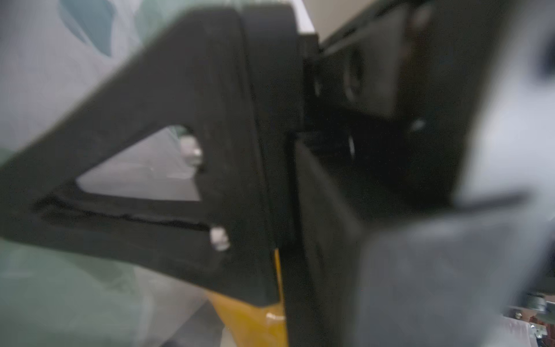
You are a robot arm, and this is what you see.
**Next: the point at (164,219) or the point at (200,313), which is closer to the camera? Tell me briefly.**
Going with the point at (164,219).

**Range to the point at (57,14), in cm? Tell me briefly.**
Maybe 7.1 cm.

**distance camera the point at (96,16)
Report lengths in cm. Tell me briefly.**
I'd estimate 7.9 cm.

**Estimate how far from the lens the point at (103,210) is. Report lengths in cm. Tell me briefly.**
The depth is 6.1 cm.

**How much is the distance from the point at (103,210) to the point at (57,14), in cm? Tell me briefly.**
About 7.1 cm apart.

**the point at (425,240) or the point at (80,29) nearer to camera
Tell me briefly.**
Going with the point at (425,240).

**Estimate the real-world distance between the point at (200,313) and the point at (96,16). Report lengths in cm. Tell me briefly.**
That's roughly 12.7 cm.

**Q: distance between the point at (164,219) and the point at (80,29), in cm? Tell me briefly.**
They're about 7.9 cm apart.

